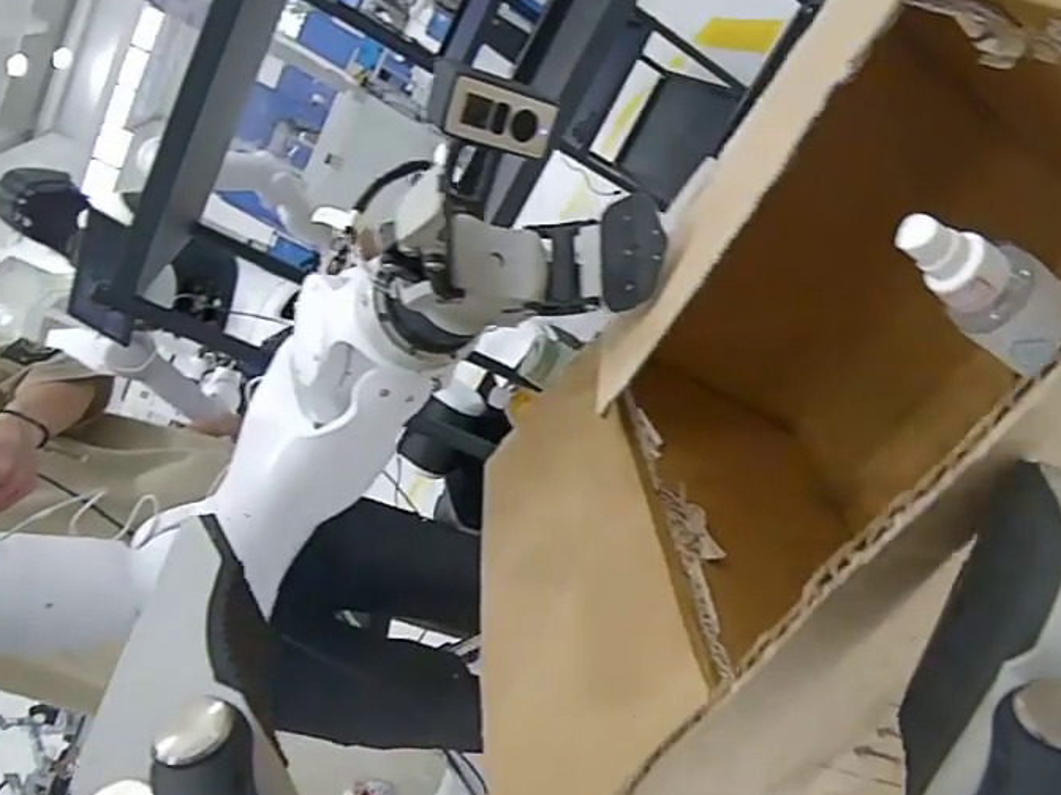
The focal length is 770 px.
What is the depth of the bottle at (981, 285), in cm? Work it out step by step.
Physical size ≈ 3.7 cm
Endpoints: (953, 321), (1014, 246)
Size in pixels = √((1014 - 953)² + (321 - 246)²) = 97 px
Distance from the camera = focal length · physical size / size in pixels = 770 · 3.7 / 97 = 29.4 cm
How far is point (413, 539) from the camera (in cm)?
109.4
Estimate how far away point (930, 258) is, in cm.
29.5
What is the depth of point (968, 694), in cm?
8.1
